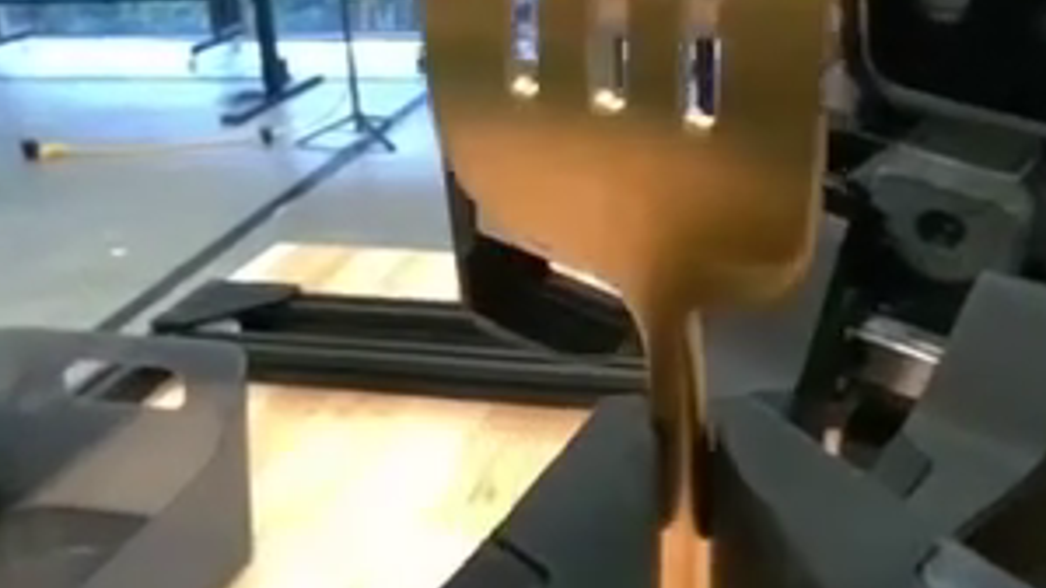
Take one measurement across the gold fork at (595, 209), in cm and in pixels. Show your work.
Actual span ≈ 2.6 cm
Edge pixels: (477, 201), (812, 224)
Apparent span = √((812 - 477)² + (224 - 201)²) = 336 px
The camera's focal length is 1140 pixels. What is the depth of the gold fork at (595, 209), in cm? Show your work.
Distance = focal length · actual span / apparent span = 1140 · 2.6 / 336 = 8.8 cm
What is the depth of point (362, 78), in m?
4.285
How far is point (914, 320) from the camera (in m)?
0.177
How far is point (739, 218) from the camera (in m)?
0.082
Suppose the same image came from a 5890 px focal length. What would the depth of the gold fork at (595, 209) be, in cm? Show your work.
Distance = focal length · actual span / apparent span = 5890 · 2.6 / 336 = 45.6 cm
